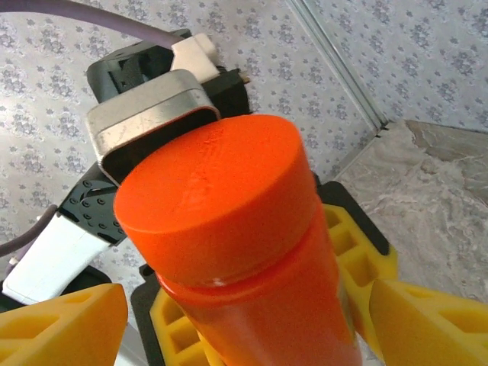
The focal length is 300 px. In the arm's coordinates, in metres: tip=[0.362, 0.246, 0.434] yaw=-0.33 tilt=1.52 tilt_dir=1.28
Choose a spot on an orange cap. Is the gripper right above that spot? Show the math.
Orange cap: at (216, 194)
Going straight down, the gripper lands at: (248, 296)
Offset right in the picture ≈ 0.023 m (measured in the arm's xy plane; from this camera angle, the point appears left of the landing spot)
Offset up in the picture ≈ -0.014 m (measured in the arm's xy plane; from this camera angle, the point appears above the landing spot)
Picture right, in the arm's axes = (cos(yaw), sin(yaw)) = (cos(-0.33), sin(-0.33)) = (0.946, -0.324)
Picture up, in the arm's axes = (-sin(yaw), cos(yaw)) = (0.324, 0.946)
Move = offset right × picture right + offset up × picture up = 0.023 × (0.946, -0.324) + (-0.014) × (0.324, 0.946) = (0.017, -0.021) m
Target = tip + move = (0.362, 0.246) + (0.017, -0.021) = (0.379, 0.225) m
Length of the move = √(0.017² + (-0.021)²) = 0.027 m
Lined up (within 0.02 m)? 0.027 ≥ 0.02, so no
